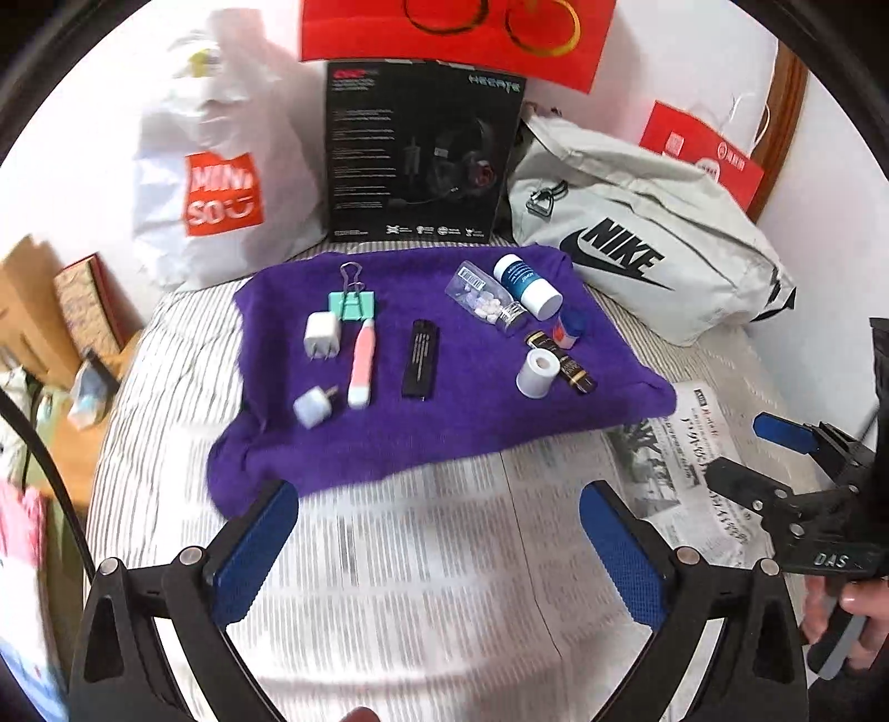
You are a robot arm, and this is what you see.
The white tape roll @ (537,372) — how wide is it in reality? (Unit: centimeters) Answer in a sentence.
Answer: For the white tape roll @ (537,372), the width is 2.7 cm.
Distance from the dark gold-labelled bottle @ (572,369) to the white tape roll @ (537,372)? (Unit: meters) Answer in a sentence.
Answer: The white tape roll @ (537,372) and the dark gold-labelled bottle @ (572,369) are 0.052 m apart.
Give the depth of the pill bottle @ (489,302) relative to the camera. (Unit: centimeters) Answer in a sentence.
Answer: Relative to the camera, the pill bottle @ (489,302) sits at a depth of 30.3 cm.
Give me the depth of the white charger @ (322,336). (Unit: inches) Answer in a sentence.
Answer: Measured from the camera, the white charger @ (322,336) is 10.2 in away.
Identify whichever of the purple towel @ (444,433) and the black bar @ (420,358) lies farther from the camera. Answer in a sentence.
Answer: Looking at the purple towel @ (444,433) and the black bar @ (420,358), the one further back is the black bar.
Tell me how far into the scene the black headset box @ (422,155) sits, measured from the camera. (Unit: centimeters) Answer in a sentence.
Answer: The distance from the camera to the black headset box @ (422,155) is 30.9 cm.
